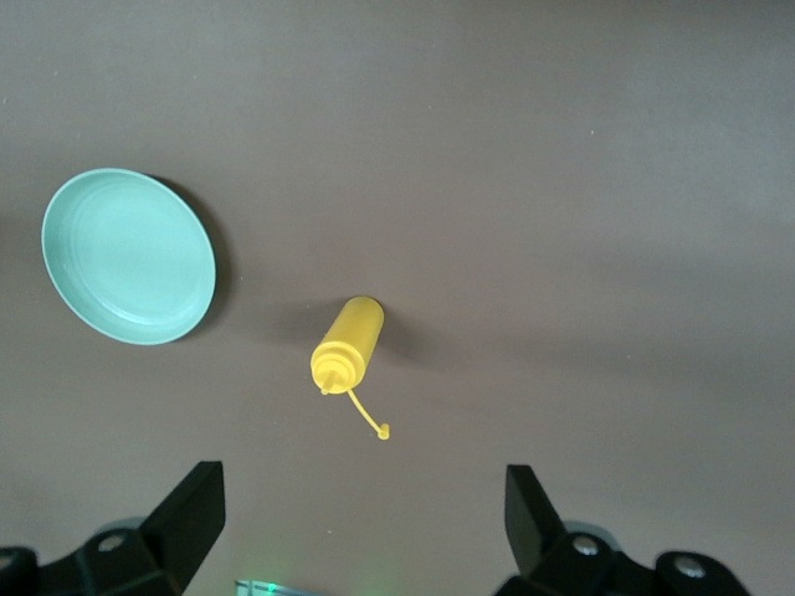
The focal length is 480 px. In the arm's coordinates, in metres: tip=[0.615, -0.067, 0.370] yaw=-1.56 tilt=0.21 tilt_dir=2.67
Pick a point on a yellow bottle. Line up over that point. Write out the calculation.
Yellow bottle: pixel (340, 359)
Spot straight below the gripper: (420, 253)
Gap right in the picture ≈ -0.060 m
Gap up in the picture ≈ -0.062 m
Picture right, in the arm's axes = (cos(yaw), sin(yaw)) = (cos(-1.56), sin(-1.56)) = (0.011, -1.000)
Picture up, in the arm's axes = (-sin(yaw), cos(yaw)) = (1.000, 0.011)
Move = gap right · picture right + gap up · picture up = -0.060 · (0.011, -1.000) + (-0.062) · (1.000, 0.011) = (-0.063, 0.059) m
Target = tip + move = (0.615, -0.067) + (-0.063, 0.059) = (0.552, -0.008) m
Length of the move = √((-0.063)² + 0.059²) = 0.086 m
Lined up before the move (within 0.02 m)? 0.086 ≥ 0.02, so no
